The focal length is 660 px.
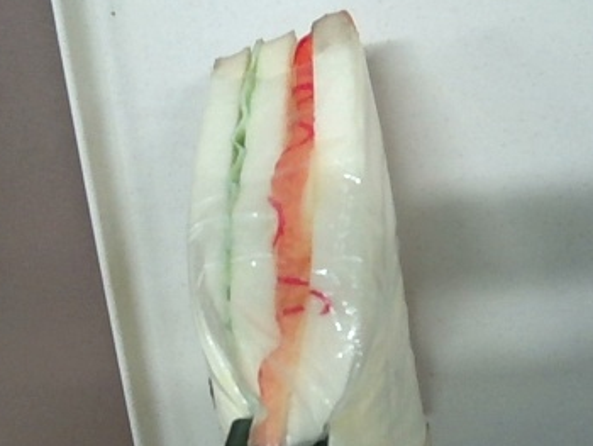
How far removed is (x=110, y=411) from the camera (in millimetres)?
272

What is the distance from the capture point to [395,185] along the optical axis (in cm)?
22.5

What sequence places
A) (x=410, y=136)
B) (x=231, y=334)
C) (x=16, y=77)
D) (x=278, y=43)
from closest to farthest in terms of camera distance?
(x=231, y=334)
(x=278, y=43)
(x=410, y=136)
(x=16, y=77)

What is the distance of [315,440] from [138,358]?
0.443 ft

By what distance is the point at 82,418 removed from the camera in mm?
275

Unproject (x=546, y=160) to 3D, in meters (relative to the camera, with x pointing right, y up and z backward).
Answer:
(0.083, 0.021, -0.213)

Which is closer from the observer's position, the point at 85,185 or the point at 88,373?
the point at 85,185

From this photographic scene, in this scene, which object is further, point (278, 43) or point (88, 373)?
point (88, 373)

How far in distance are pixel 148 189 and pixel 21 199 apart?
5.5cm

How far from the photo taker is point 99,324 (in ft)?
0.869

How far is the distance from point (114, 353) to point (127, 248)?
0.047 meters

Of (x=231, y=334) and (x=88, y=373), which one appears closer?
(x=231, y=334)

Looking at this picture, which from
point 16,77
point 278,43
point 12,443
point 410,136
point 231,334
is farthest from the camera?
point 12,443

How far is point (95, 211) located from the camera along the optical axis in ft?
0.792

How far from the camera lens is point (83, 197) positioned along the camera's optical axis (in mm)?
255

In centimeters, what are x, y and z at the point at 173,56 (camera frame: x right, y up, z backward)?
(-4.3, 5.8, -23.4)

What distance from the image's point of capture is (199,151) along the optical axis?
0.598ft

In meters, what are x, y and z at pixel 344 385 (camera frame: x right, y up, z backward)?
(0.010, -0.035, -0.139)

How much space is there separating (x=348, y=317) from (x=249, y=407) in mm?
29

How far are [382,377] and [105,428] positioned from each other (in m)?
0.168

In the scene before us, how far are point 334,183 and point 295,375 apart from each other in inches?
1.85

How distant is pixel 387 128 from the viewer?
0.728 feet

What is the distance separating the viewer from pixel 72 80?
0.766 ft
